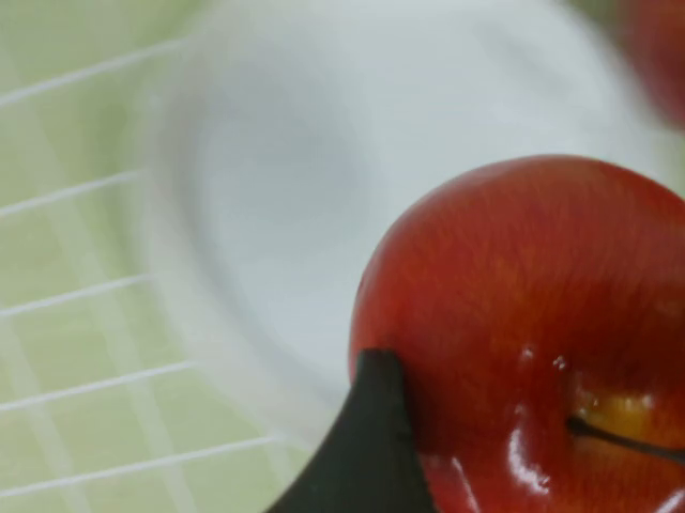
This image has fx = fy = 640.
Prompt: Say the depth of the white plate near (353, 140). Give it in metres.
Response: Approx. 0.239 metres

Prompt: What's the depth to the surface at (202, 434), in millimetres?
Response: Approx. 273 millimetres

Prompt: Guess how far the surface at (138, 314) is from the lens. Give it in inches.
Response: Approx. 10.4 inches

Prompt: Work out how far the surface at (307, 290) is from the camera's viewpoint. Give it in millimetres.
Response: Approx. 253 millimetres

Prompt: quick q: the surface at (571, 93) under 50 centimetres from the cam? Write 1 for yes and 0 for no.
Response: 1

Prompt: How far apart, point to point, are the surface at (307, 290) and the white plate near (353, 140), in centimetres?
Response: Approx. 6.0 centimetres

